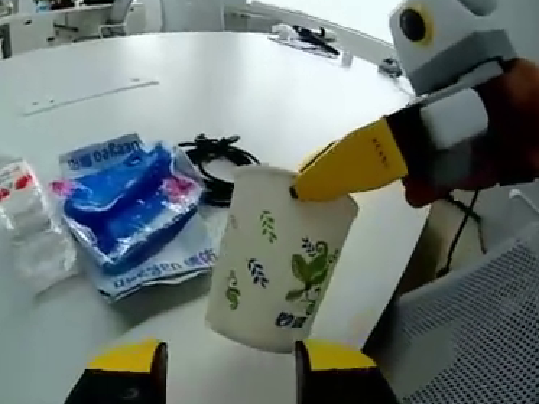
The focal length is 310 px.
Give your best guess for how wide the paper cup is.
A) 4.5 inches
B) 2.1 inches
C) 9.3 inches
B)
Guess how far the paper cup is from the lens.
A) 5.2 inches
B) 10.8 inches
A)
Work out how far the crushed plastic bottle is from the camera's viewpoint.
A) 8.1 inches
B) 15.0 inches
A)
